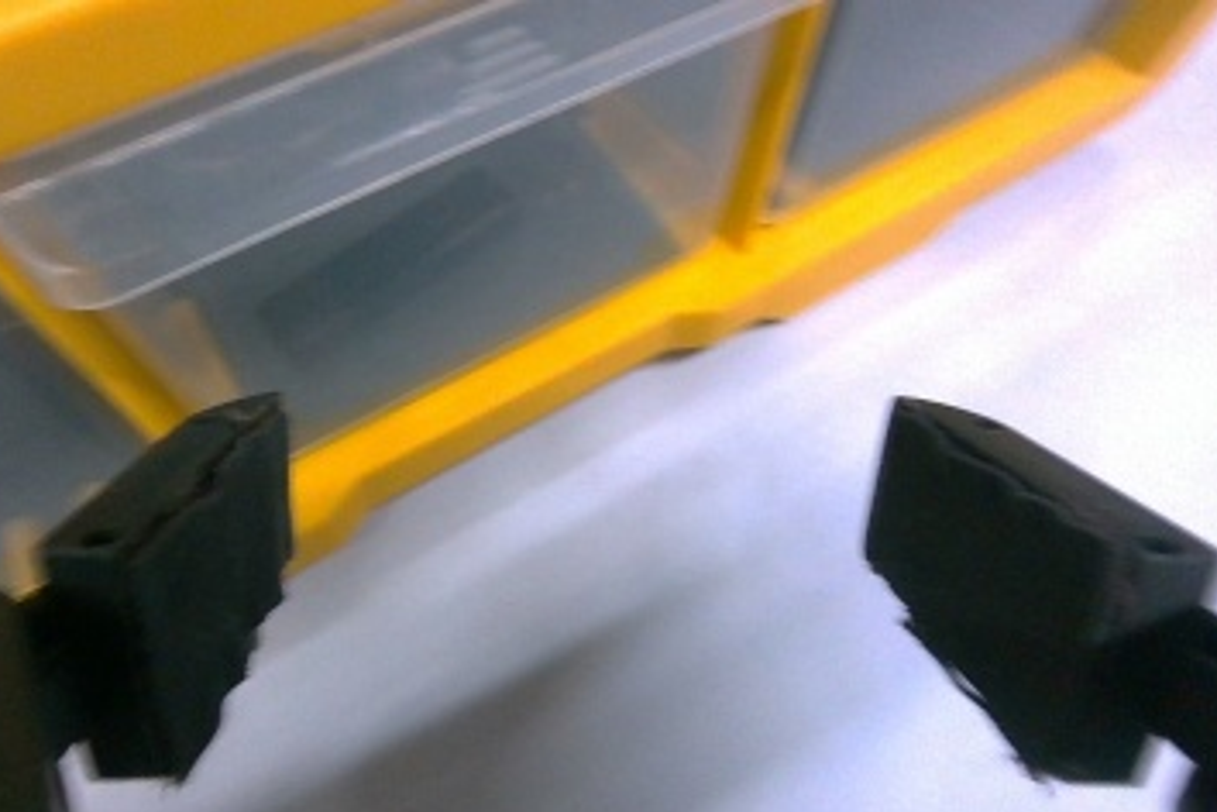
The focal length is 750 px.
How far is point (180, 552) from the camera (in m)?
0.068
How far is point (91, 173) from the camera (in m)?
0.075
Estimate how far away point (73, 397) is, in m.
0.105
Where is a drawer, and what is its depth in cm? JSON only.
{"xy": [458, 129], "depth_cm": 9.1}
